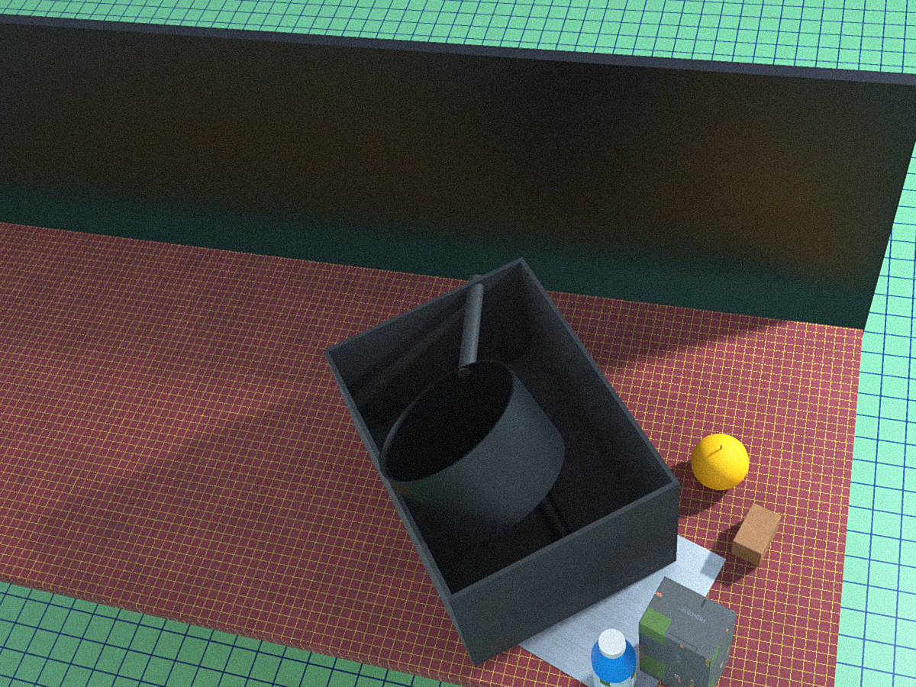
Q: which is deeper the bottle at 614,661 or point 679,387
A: point 679,387
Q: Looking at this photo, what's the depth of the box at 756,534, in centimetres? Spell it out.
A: one hundred forty-two centimetres
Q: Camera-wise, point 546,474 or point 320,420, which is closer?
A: point 546,474
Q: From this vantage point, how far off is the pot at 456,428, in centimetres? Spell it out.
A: one hundred forty-four centimetres
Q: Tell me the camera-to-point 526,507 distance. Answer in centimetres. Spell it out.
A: one hundred twenty-eight centimetres
